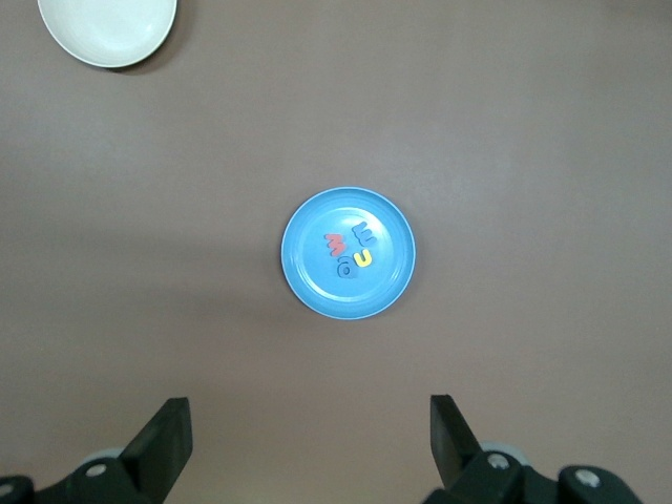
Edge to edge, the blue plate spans 19.7 cm.
